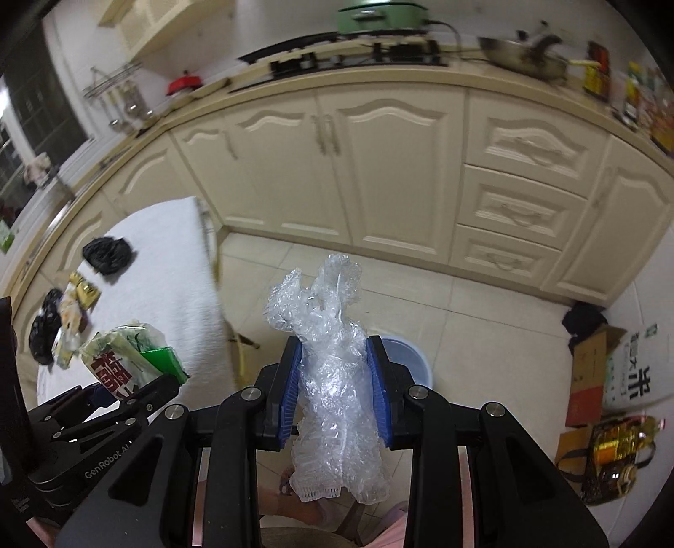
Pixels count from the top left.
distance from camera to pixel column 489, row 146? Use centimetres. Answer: 51.0
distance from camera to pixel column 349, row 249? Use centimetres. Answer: 114.6
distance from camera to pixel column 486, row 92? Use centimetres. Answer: 39.9
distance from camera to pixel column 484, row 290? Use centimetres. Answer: 93.1
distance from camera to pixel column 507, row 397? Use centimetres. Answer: 67.7
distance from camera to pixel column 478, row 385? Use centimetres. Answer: 73.4
